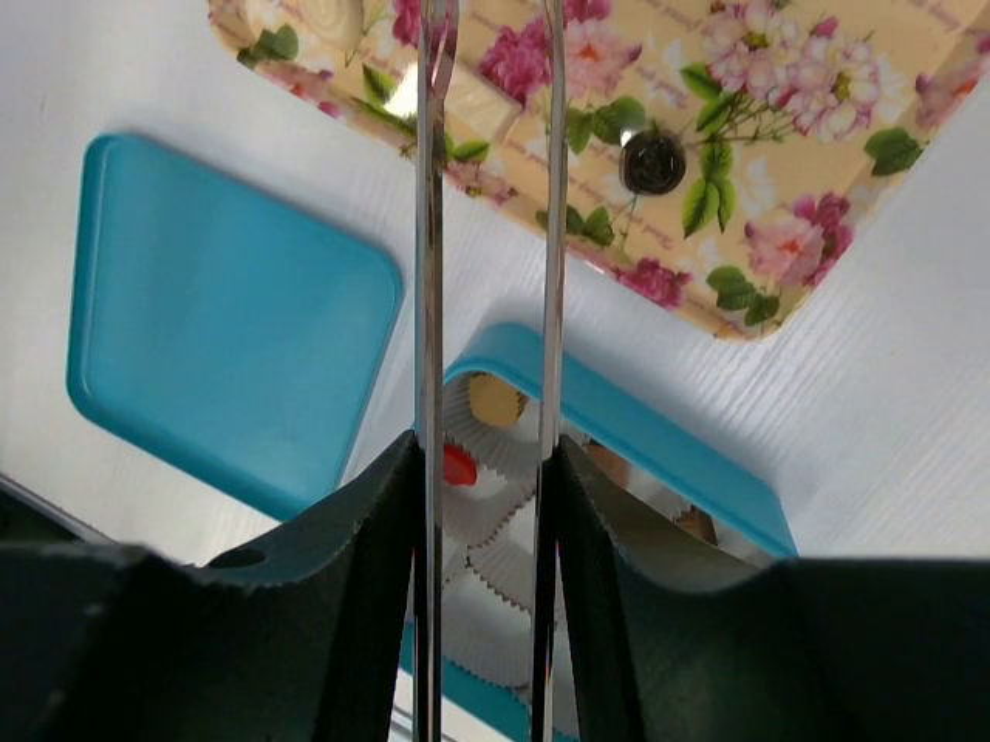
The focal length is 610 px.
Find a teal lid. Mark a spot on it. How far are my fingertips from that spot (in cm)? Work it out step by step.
Where the fingertips would meet: pixel (485, 443), depth ≈ 14.9 cm
Teal lid: pixel (235, 317), depth ≈ 34.3 cm
Forward = object depth - fingertip depth = 34.3 - 14.9 = 19.4 cm
Right of the fingertips ≈ -14.6 cm
Down from the fingertips ≈ -4.8 cm
Distance = √(forward² + right² + down²) = √(19.4² + (-14.6)² + (-4.8)²) = 24.7 cm
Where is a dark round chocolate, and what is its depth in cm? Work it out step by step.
Location: (652, 166)
Edge pixels: (621, 163), (684, 163)
Span in the image = 684 - 621 = 63 px
Real span ≈ 2.6 cm
Distance from the camera = focal length · real span / span in the image = 610 · 2.6 / 63 = 25.2 cm
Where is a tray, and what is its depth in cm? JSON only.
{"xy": [798, 107], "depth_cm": 24.1}
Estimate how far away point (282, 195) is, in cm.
31.0
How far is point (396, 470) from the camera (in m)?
0.11
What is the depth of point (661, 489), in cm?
29.9
